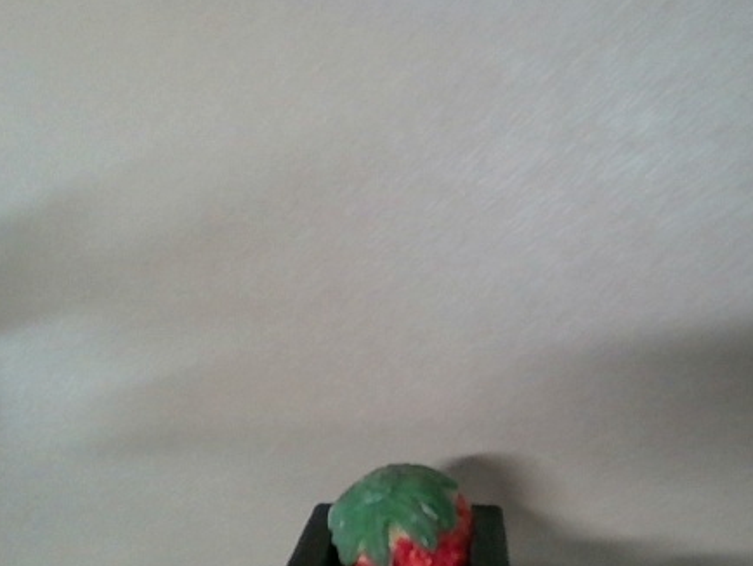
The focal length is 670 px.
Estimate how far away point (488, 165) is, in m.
0.158
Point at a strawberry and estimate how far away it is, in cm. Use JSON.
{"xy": [399, 525], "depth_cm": 12.5}
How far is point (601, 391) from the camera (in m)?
0.151
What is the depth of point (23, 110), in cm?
22.6
